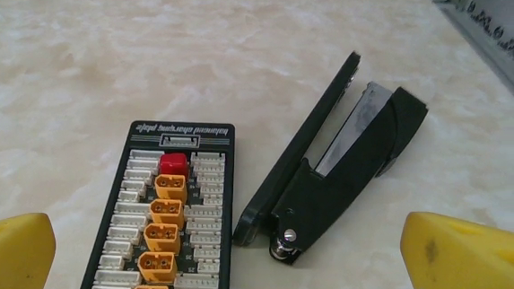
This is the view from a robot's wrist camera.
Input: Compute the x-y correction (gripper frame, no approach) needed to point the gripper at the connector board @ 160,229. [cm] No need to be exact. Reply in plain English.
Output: To center the connector board @ 160,229 on the tool axis, the gripper moves 3 centimeters left and 6 centimeters down.
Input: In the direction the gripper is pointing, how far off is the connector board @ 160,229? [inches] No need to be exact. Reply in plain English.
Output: To be level with the connector board @ 160,229, the gripper must still advance 2 inches.
